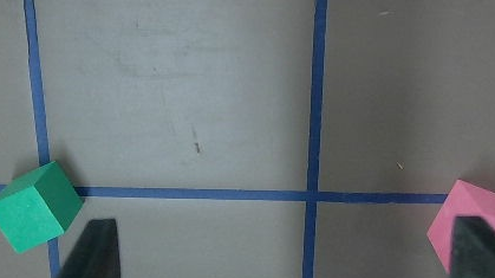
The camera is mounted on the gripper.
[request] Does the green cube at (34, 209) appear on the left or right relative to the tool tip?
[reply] It's left for the green cube at (34, 209).
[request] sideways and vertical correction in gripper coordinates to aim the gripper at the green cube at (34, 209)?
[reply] You'd move 7.4 inches to the left and 4.5 inches down.
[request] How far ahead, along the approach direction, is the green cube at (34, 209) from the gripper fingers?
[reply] The green cube at (34, 209): 10.6 inches.
